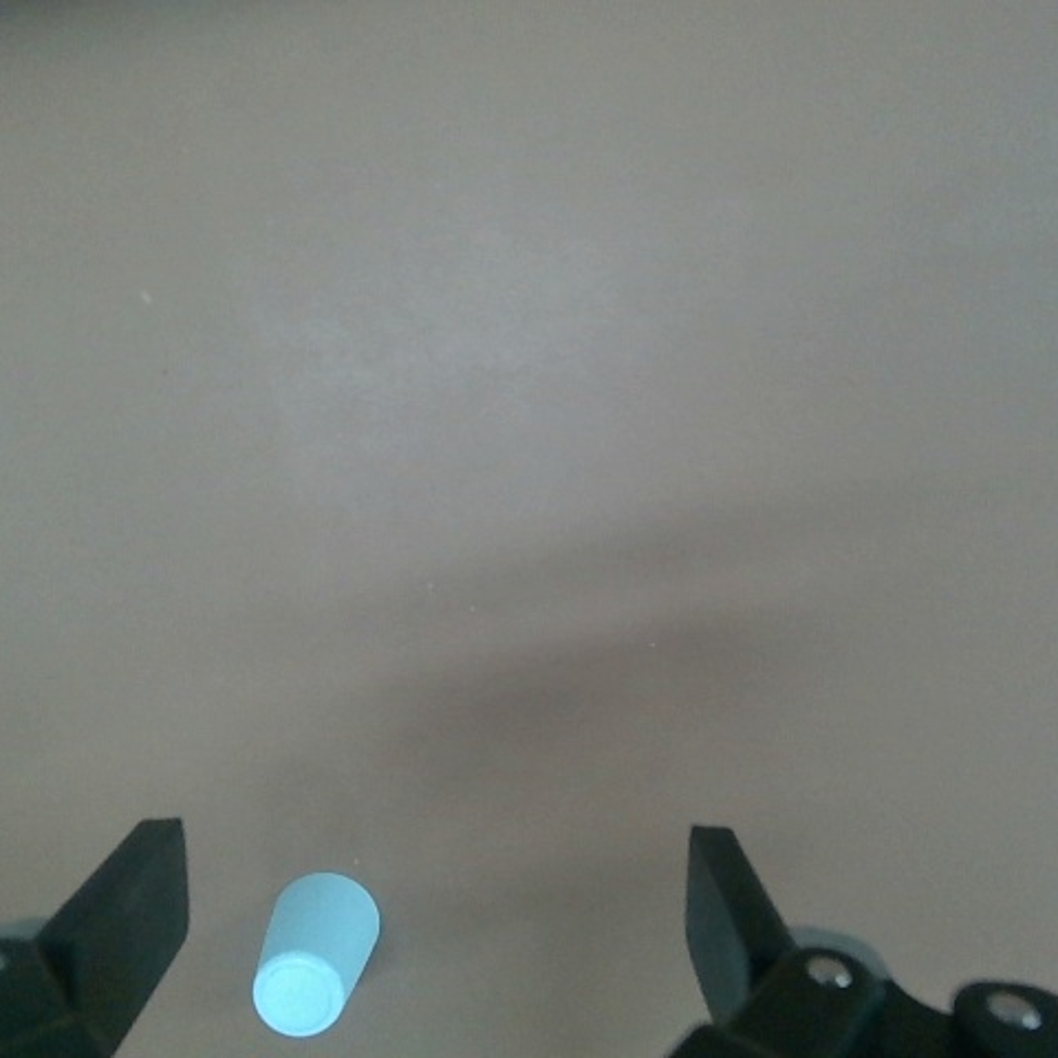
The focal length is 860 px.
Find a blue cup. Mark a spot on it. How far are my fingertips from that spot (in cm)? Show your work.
Where the fingertips would meet: at (445, 843), depth ~ 16.4 cm
Blue cup: at (322, 935), depth ~ 53.1 cm
Forward = object depth - fingertip depth = 53.1 - 16.4 = 36.7 cm
Right of the fingertips ~ -10.1 cm
Down from the fingertips ~ 19.3 cm
Straight-line distance = sqrt(forward**2 + right**2 + down**2) = sqrt(36.7**2 + (-10.1)**2 + 19.3**2) = 42.7 cm
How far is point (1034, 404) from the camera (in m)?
0.55
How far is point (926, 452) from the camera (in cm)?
55.8
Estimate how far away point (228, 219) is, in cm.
54.5
